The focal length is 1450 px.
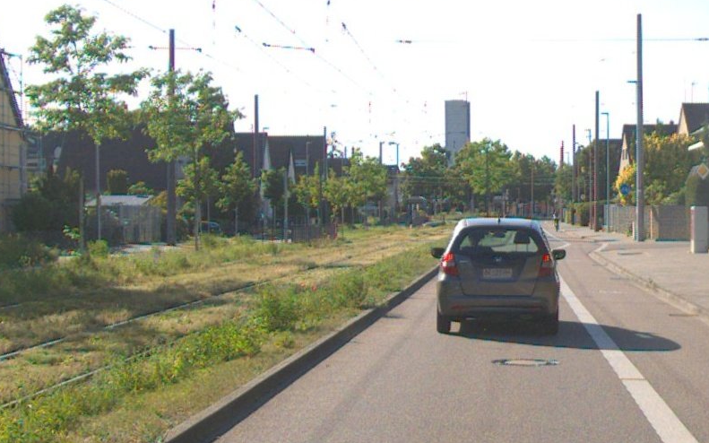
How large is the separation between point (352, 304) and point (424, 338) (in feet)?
15.1

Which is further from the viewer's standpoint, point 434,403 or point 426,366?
point 426,366

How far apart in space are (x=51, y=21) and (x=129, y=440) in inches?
1133

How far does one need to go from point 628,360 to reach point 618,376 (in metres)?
1.68

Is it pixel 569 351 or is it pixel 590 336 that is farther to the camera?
pixel 590 336

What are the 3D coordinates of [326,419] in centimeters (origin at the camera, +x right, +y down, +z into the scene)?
(-20, 144, 1115)

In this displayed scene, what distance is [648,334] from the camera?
19.9m

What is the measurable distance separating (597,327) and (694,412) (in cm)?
931

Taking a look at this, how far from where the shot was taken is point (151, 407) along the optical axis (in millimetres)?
11055

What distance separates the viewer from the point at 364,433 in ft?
34.0

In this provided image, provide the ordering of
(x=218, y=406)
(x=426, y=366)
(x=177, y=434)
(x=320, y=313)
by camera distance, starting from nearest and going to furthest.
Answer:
(x=177, y=434) < (x=218, y=406) < (x=426, y=366) < (x=320, y=313)

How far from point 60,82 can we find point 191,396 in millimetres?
25564

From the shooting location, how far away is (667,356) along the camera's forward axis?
16.4 meters

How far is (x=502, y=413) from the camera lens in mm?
11433

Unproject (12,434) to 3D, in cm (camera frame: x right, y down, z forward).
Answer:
(-194, 117, 866)

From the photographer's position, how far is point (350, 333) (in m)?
18.8

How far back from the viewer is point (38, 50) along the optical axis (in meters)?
36.6

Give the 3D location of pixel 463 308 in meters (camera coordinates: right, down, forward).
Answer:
(1.40, 1.07, 18.60)

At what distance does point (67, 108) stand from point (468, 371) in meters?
23.3

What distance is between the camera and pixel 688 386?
13.3 meters

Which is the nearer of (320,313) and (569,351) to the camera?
(569,351)

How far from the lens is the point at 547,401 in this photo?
12.2 meters

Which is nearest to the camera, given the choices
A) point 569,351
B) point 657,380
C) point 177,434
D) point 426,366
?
point 177,434
